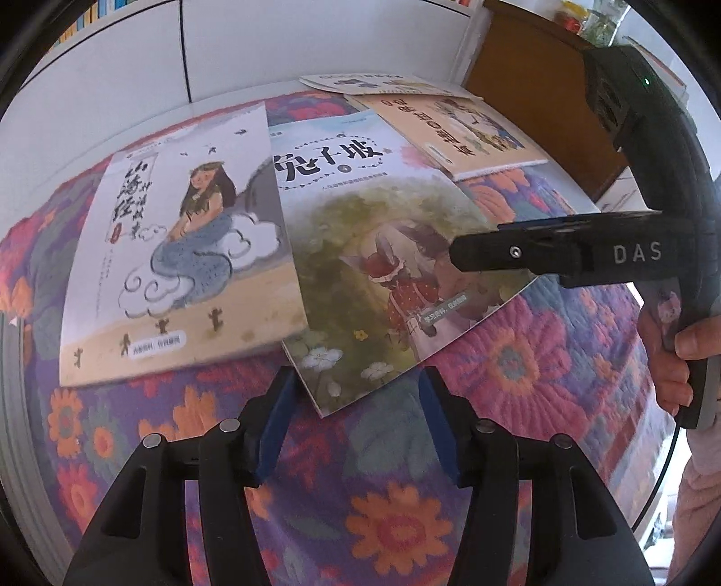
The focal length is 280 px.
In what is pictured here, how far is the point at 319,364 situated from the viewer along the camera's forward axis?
0.402 ft

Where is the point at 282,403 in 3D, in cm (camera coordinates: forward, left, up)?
(9.0, 2.6, -3.6)

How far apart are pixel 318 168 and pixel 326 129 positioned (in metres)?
0.06

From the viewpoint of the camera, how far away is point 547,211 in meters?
0.23

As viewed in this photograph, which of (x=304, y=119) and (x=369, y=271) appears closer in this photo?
(x=369, y=271)

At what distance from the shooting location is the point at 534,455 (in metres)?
0.06

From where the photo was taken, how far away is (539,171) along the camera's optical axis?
270mm

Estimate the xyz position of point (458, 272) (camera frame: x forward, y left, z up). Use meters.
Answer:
(0.160, -0.061, 0.017)

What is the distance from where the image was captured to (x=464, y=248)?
12.9cm

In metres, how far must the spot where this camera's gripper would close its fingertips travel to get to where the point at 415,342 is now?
0.03

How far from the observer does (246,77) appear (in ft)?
0.88

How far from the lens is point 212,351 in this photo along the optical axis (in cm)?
11.4

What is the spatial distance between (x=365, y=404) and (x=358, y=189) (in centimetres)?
13.4

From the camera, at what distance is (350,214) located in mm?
165

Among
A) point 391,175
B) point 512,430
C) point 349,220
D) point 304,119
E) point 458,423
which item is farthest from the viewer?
point 304,119

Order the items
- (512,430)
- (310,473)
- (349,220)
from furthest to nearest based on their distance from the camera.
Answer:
(349,220)
(512,430)
(310,473)

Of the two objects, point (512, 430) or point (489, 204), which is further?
point (489, 204)

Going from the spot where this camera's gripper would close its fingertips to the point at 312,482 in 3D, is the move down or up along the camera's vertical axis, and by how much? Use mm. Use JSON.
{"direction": "down", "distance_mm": 43}

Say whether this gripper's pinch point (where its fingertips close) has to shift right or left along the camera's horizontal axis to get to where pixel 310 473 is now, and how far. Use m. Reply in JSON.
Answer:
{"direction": "left", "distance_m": 0.020}

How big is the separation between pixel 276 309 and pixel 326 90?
0.30m

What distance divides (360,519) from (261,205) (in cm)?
17.1

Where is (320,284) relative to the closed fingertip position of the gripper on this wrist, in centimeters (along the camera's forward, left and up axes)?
(1.0, 1.9, 4.3)

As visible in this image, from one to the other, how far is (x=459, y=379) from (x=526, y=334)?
0.198 feet

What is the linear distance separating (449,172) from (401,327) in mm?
146

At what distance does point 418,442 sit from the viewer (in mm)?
114

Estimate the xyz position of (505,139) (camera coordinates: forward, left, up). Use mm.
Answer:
(271, -187, 204)

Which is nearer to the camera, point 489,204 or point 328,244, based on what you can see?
point 328,244
